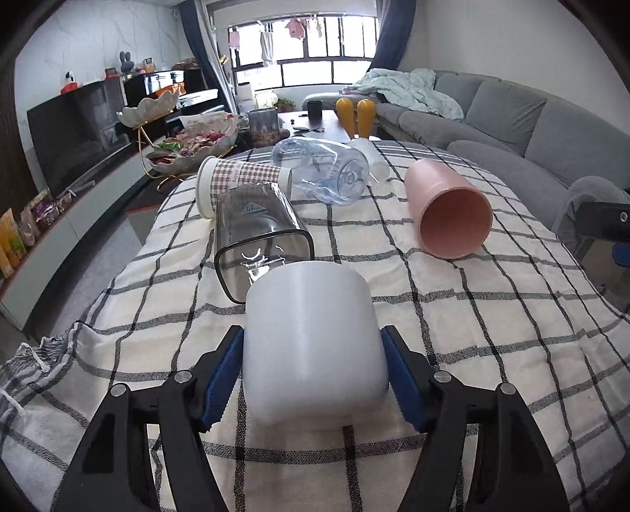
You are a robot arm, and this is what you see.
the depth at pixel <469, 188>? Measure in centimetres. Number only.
15.3
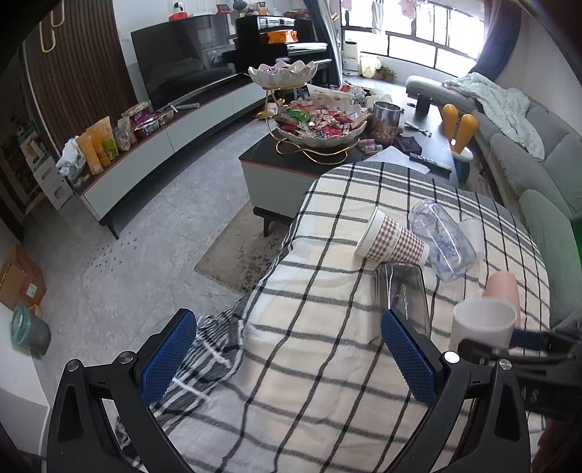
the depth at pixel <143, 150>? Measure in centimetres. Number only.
101.3
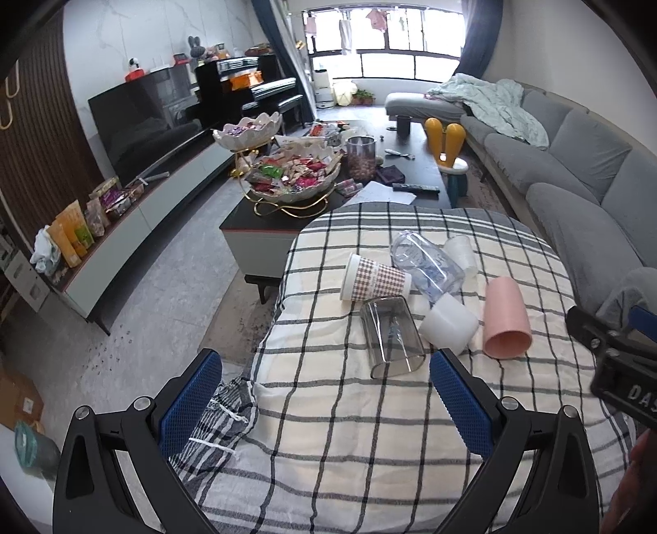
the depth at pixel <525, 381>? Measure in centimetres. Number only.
25.1
